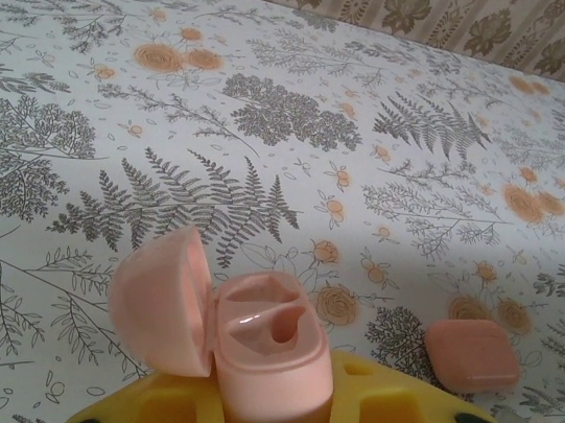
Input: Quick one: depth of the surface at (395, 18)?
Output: Approximately 22.2 inches
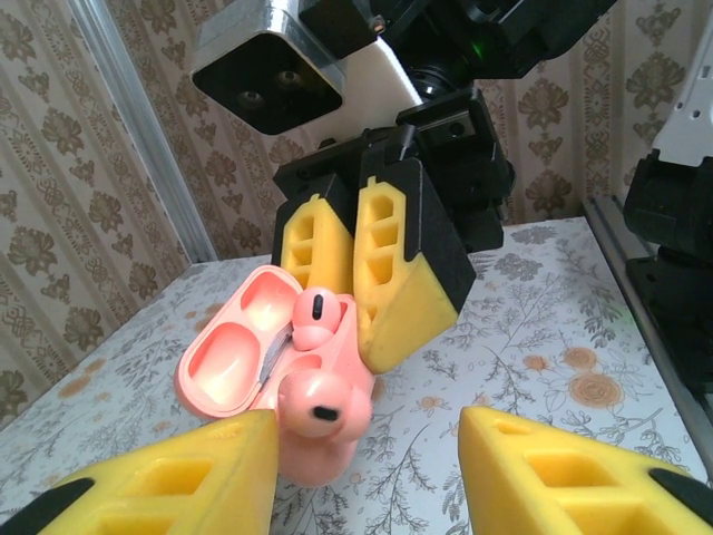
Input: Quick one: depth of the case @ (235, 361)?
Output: Approximately 4.8 inches
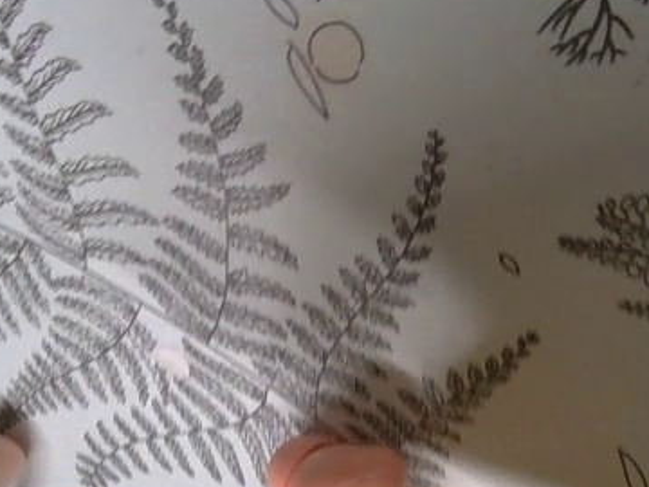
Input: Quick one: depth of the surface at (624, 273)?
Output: Approximately 3.4 inches
